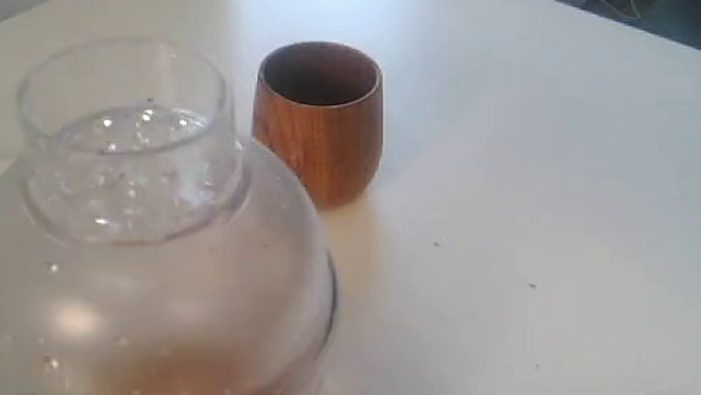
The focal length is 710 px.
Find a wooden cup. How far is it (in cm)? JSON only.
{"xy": [318, 116], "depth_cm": 36.4}
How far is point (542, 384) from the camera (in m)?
0.344
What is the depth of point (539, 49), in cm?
56.3
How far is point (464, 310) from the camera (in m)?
0.375
